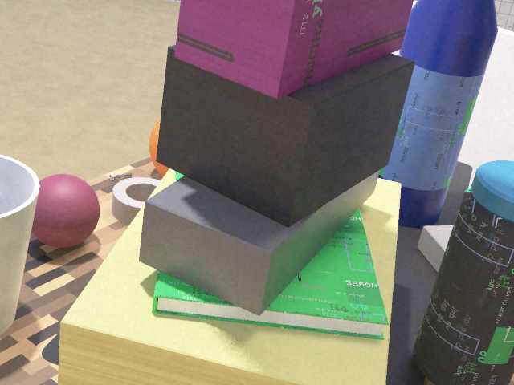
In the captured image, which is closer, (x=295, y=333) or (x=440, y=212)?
(x=295, y=333)

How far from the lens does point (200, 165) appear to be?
426 mm

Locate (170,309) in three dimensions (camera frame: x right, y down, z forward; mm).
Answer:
(-46, 62, 409)

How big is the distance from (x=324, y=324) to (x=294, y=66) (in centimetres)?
14.0

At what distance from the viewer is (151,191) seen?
0.67m

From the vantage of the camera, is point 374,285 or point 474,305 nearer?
point 374,285

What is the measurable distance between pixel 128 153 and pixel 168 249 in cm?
178.2

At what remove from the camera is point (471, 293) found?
0.48 meters

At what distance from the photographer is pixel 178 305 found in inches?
16.05

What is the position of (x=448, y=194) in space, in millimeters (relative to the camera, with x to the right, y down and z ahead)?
(196, 2, 789)

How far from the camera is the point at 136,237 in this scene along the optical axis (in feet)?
1.53

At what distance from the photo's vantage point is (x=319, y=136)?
38.9cm

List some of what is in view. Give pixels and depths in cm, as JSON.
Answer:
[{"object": "ball", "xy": [65, 211], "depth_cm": 56.7}]

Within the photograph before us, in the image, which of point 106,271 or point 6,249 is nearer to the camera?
point 106,271

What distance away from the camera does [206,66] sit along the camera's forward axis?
386mm

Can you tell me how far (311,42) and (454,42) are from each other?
0.29 metres

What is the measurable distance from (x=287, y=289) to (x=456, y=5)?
0.32 m

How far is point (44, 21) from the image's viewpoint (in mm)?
3035
